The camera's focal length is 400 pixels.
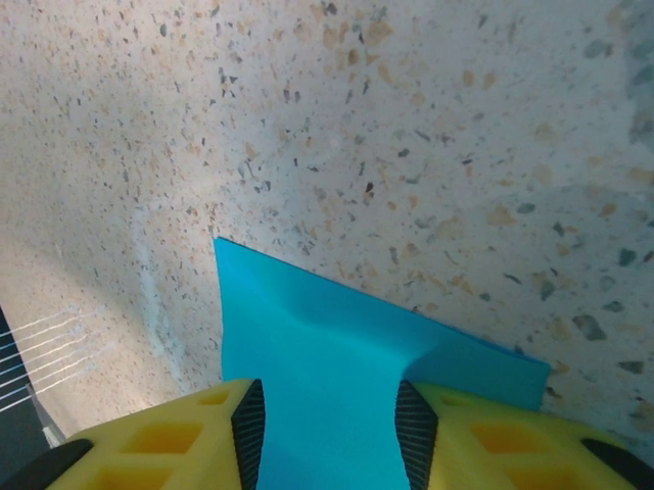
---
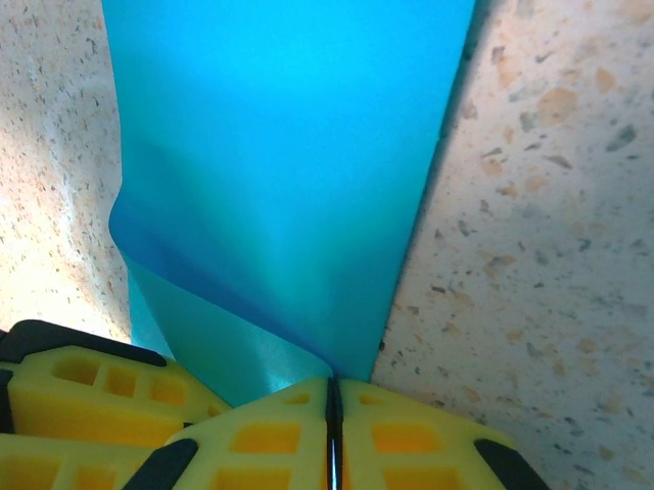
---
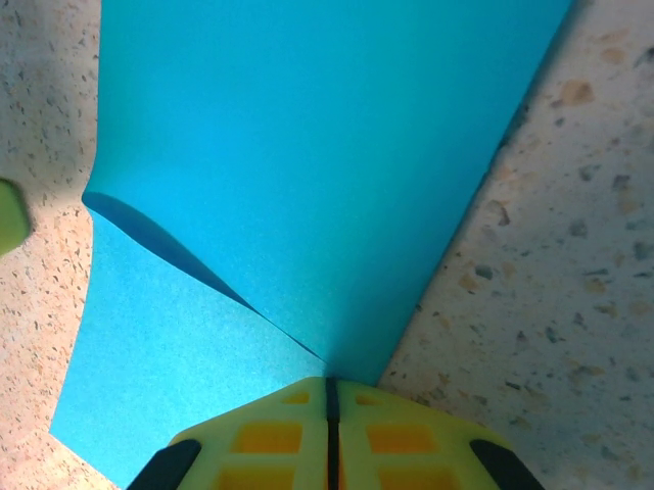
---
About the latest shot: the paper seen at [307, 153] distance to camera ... 7.8 centimeters
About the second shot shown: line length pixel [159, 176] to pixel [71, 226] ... 7.4 centimeters
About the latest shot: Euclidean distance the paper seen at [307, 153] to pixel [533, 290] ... 4.7 centimeters
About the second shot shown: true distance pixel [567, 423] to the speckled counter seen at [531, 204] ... 3.7 centimeters
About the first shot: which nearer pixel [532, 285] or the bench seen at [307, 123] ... pixel [532, 285]
